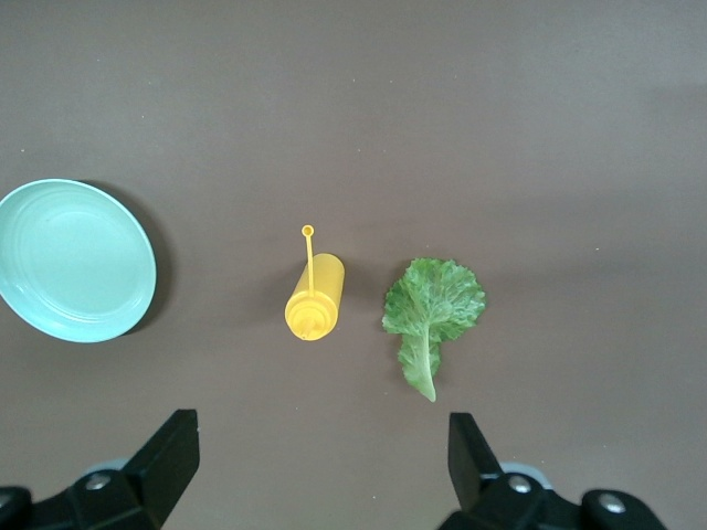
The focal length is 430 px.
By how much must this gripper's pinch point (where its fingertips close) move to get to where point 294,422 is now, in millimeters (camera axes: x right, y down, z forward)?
(-73, 151, 413)

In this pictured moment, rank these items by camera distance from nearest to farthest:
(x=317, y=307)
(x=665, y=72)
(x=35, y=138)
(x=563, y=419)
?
(x=317, y=307)
(x=665, y=72)
(x=35, y=138)
(x=563, y=419)

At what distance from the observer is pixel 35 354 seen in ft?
1.83

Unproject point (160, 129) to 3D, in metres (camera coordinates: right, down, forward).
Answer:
(-0.219, -0.154, 0.477)

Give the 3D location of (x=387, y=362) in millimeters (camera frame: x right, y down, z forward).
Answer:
(40, 123, 549)

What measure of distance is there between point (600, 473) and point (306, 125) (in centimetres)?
60.4

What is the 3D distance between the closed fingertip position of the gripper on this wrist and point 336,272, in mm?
302

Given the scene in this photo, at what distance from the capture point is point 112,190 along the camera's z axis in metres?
0.50

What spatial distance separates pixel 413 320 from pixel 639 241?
0.28 m

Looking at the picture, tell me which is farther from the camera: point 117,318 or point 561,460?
point 561,460

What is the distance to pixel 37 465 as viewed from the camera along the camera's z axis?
60.5 cm

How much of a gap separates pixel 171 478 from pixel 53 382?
572mm

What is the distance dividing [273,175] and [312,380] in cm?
26.6

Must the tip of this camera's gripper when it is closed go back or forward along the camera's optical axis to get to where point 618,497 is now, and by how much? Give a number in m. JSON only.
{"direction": "back", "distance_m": 0.068}

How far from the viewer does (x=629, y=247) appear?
1.641 ft

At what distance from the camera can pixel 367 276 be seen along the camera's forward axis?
51.8 cm

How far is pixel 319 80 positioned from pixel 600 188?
13.26 inches

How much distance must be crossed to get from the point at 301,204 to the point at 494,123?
0.23 m

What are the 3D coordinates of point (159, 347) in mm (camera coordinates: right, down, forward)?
(-254, 104, 551)

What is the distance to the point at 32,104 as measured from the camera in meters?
0.47

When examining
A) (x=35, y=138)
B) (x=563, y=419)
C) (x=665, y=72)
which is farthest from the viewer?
(x=563, y=419)

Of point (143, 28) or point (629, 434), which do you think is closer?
point (143, 28)

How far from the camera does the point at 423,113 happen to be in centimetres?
46.5

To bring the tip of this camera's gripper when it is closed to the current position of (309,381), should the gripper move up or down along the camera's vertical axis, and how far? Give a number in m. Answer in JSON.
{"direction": "down", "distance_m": 0.090}

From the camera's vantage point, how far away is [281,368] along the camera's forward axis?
555 mm

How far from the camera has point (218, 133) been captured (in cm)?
47.6
